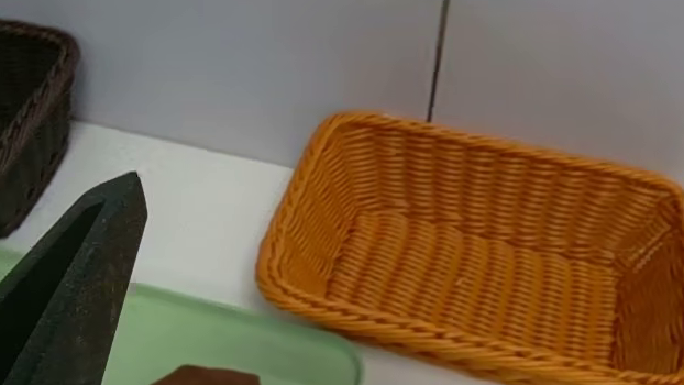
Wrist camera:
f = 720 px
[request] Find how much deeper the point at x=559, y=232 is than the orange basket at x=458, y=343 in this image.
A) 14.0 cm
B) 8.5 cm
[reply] A) 14.0 cm
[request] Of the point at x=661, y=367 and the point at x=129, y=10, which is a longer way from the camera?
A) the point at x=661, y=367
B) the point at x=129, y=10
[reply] B) the point at x=129, y=10
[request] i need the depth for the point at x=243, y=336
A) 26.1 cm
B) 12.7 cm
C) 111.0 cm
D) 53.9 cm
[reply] D) 53.9 cm
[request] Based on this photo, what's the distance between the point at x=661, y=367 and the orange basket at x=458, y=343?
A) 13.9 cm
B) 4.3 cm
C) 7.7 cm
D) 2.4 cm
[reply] A) 13.9 cm
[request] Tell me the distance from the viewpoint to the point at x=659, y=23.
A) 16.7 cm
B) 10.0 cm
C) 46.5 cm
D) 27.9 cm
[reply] C) 46.5 cm
